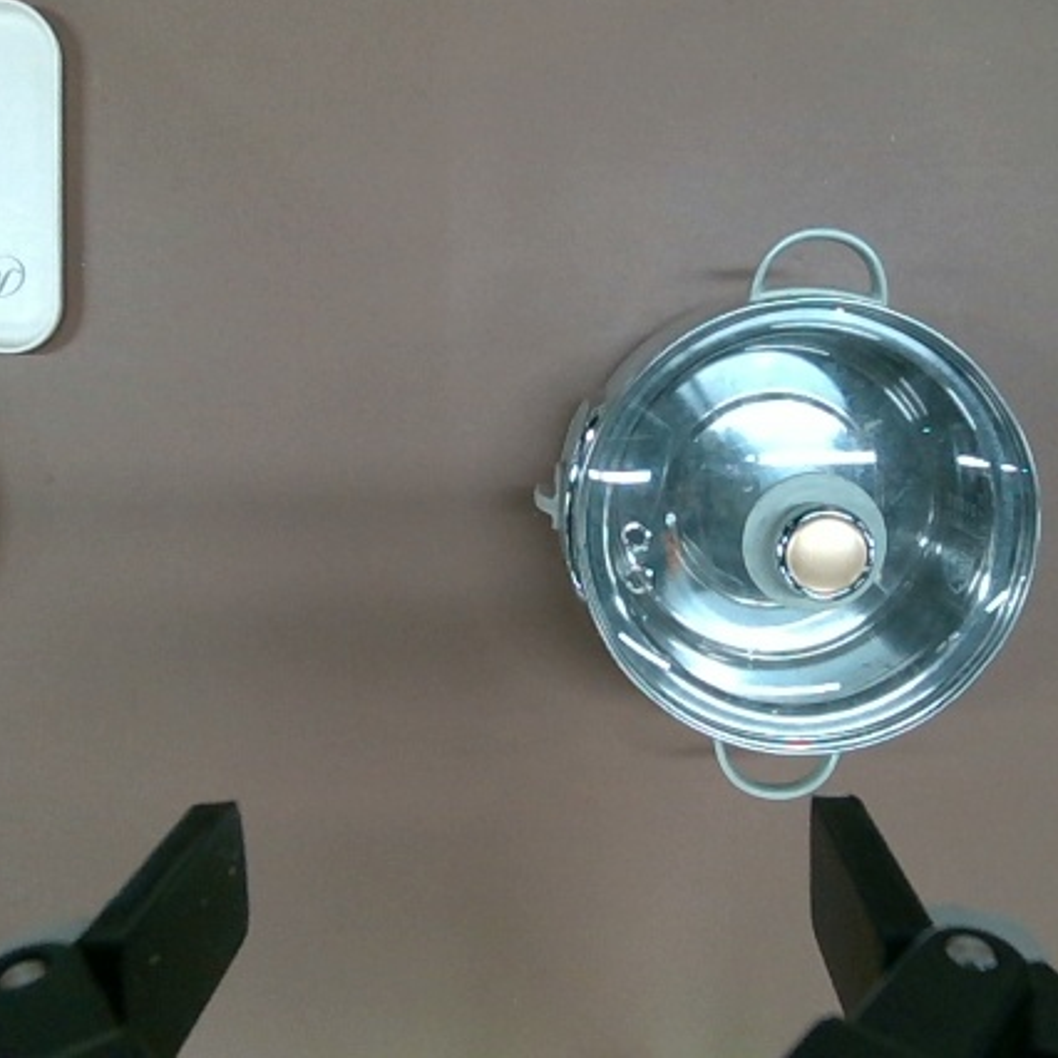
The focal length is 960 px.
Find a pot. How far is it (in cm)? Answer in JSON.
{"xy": [808, 522], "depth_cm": 45.0}
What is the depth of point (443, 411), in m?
0.626
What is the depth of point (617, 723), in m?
0.649
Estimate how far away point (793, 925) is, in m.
0.663
